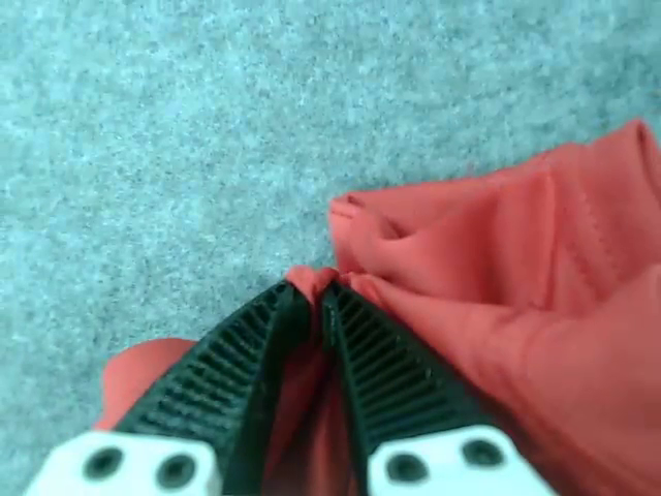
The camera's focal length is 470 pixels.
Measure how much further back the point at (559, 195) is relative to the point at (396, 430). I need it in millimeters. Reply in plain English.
I'd say 35 mm.
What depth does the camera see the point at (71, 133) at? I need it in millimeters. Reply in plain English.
About 147 mm.
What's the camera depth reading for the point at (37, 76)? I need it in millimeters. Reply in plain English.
Depth: 149 mm.
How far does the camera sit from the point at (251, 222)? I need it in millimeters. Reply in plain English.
It's roughly 136 mm from the lens.
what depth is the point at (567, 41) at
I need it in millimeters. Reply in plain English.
Roughly 119 mm from the viewpoint.
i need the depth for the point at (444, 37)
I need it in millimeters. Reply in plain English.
I'd say 125 mm.
